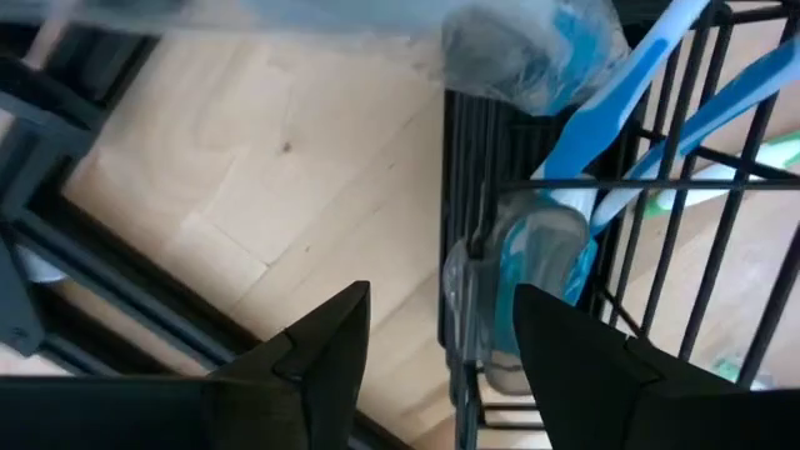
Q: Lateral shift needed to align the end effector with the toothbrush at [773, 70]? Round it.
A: right 7 cm
